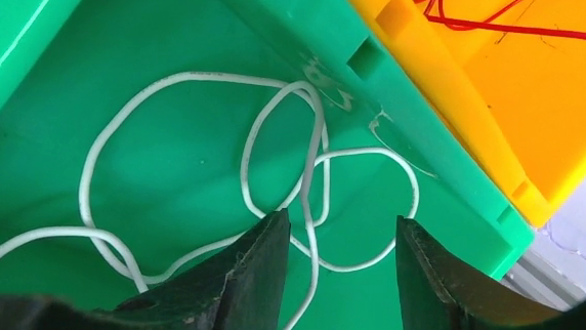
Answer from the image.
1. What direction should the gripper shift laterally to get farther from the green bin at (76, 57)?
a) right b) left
a
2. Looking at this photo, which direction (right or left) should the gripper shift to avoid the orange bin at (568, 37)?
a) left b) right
a
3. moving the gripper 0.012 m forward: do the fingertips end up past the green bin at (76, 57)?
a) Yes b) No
b
